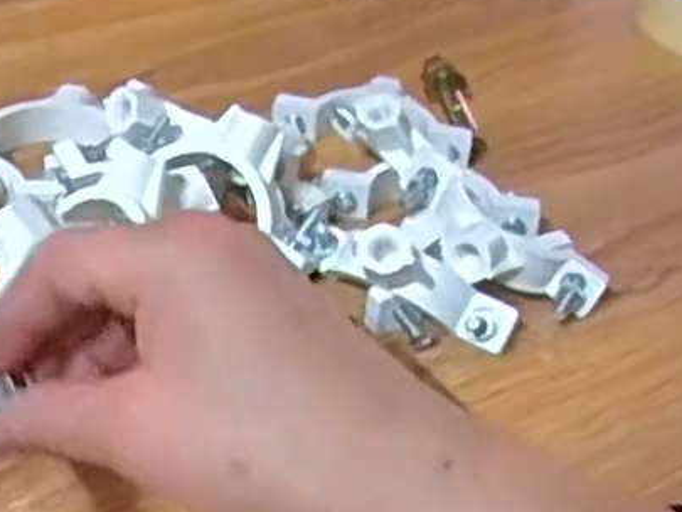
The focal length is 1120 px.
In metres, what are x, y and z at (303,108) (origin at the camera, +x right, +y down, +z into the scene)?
(-0.017, -0.066, 0.502)

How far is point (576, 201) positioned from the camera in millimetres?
498

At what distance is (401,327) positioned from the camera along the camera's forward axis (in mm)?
401

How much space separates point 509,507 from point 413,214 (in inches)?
8.16

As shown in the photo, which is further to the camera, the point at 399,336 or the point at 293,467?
the point at 399,336

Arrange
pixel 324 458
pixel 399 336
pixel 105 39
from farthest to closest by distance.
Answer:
pixel 105 39
pixel 399 336
pixel 324 458

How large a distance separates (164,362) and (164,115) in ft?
0.663

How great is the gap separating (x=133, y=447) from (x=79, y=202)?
16.7cm

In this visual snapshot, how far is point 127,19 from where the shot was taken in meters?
0.574

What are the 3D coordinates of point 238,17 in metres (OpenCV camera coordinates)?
(-0.055, -0.127, 0.592)

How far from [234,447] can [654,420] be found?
0.199 meters

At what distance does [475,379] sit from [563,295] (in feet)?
0.172

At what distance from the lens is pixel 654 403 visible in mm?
394

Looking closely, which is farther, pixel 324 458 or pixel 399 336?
pixel 399 336

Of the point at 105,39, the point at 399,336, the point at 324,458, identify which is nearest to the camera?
the point at 324,458

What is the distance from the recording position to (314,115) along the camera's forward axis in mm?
500

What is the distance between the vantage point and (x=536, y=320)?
424 millimetres

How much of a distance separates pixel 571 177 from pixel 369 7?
173 millimetres

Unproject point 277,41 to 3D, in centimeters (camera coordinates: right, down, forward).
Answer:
(-3.3, -11.2, 57.9)

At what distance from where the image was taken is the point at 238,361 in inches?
9.58

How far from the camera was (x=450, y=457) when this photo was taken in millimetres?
242

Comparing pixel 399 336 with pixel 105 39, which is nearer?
pixel 399 336

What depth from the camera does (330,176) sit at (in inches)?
18.07
